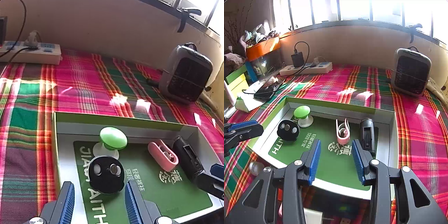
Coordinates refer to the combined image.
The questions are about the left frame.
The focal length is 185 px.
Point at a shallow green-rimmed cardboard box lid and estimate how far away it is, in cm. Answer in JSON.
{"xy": [117, 118], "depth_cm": 23.7}
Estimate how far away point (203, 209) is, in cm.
21.2
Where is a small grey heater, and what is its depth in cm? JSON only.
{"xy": [185, 74], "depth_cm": 37.4}
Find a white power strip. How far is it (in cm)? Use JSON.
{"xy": [6, 55], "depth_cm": 32.3}
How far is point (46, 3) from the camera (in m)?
0.370
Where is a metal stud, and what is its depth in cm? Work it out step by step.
Pixel: (107, 174)
Opposite edges: (105, 156), (105, 194)
Span in pixels = 194 - 156 = 38 px
Actual span ~ 4.0 cm
Depth = focal length * actual span / span in pixels = 185 * 4.0 / 38 = 19.5 cm
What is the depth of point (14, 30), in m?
0.399
